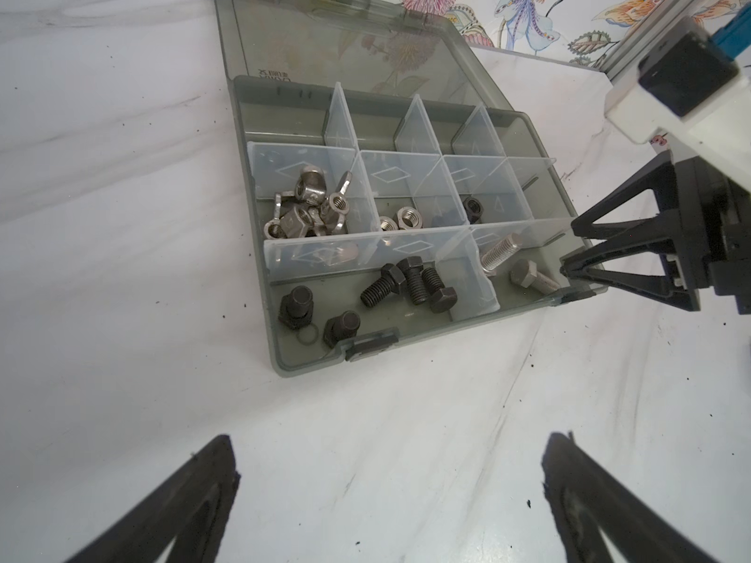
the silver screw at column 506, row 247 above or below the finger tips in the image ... above
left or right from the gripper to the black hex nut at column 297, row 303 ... left
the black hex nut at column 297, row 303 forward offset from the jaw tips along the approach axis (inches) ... 4
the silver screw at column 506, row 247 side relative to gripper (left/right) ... right
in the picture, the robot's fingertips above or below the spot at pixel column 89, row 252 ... below
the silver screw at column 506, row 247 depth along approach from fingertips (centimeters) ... 20
